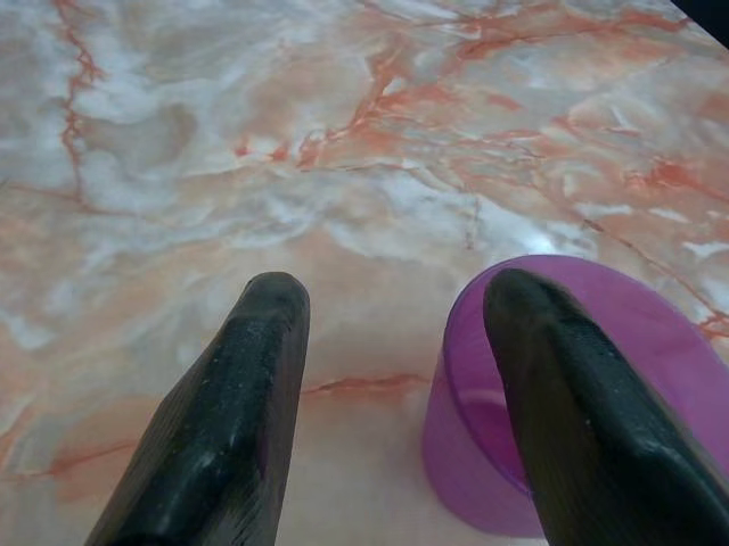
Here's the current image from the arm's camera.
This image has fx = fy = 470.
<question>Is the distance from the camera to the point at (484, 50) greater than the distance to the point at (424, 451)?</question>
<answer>Yep</answer>
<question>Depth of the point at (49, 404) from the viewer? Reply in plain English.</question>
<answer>175 millimetres or so.</answer>
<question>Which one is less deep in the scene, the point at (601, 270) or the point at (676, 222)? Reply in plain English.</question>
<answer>Pretty sure it's the point at (601, 270).</answer>
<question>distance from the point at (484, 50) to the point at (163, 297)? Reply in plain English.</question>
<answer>Somewhere around 331 millimetres.</answer>
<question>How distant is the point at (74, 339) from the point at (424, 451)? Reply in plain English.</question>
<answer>Roughly 151 millimetres in a straight line.</answer>
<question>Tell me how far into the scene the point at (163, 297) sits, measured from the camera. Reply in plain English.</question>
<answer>About 209 millimetres from the camera.</answer>
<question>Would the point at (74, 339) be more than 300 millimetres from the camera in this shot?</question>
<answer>Nope</answer>
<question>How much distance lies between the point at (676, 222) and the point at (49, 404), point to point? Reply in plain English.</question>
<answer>It comes to 333 millimetres.</answer>
